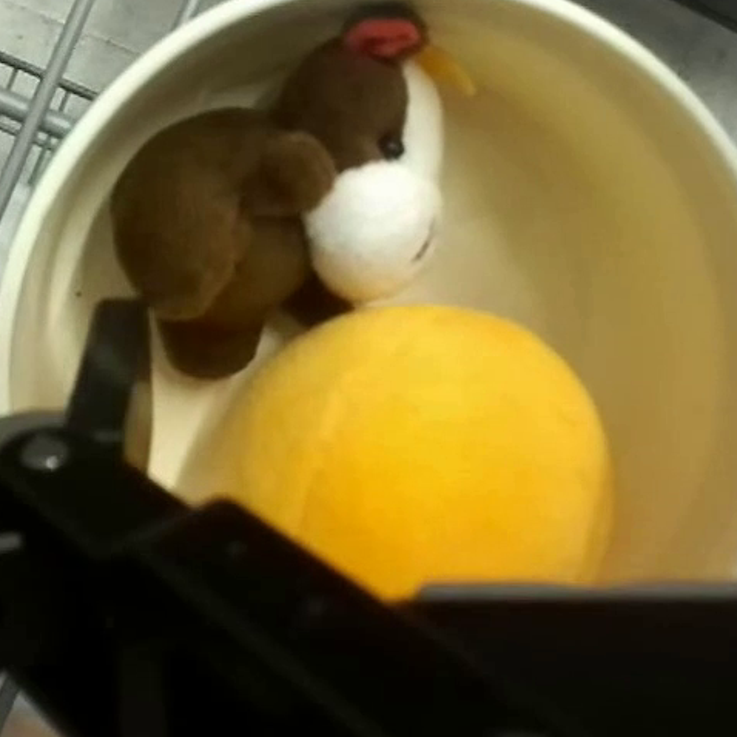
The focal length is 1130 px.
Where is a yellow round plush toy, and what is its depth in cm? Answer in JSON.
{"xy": [407, 446], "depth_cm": 17.0}
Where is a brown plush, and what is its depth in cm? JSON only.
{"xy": [222, 184], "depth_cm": 18.4}
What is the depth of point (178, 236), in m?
0.183
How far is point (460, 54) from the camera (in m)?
0.190
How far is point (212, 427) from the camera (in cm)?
20.8
